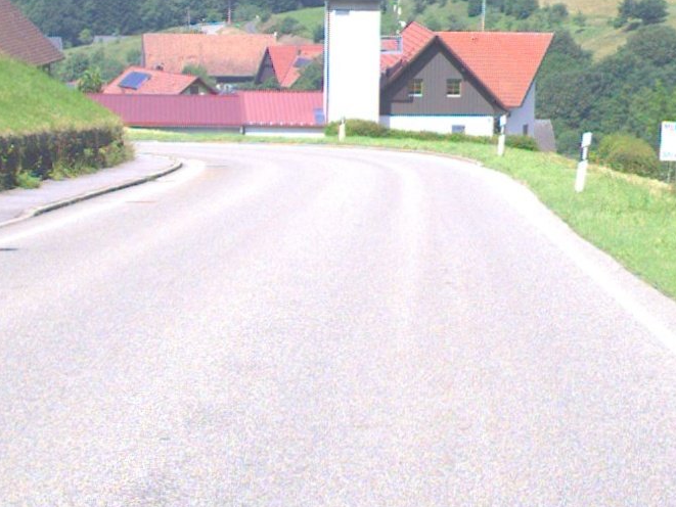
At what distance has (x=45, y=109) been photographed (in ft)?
200

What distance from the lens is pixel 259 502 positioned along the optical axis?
1313 centimetres

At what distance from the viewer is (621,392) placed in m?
18.2

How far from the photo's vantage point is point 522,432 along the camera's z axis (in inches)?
628

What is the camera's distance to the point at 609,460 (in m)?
14.8

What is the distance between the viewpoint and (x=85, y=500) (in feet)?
43.0

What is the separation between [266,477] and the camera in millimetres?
14040

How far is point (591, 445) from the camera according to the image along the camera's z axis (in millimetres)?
15427

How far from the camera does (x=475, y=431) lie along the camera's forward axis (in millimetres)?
15947
